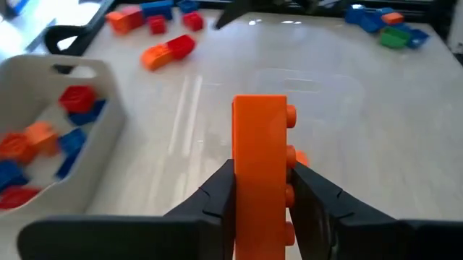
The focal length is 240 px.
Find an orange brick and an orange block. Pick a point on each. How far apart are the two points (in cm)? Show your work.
Orange brick: at (18, 151), depth ≈ 27.9 cm
Orange block: at (40, 133), depth ≈ 28.4 cm
Offset in the image plane ≈ 3.1 cm
Depth offset = 28.4 - 27.9 = 0.5 cm
Straight-line distance = √(offset in the image plane² + depth offset²) = √(3.1² + 0.5²) = 3.1 cm
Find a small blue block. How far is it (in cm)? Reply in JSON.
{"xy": [71, 141], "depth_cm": 29.1}
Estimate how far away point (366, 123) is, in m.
0.356
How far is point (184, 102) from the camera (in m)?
0.369
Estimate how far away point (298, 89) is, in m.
0.335
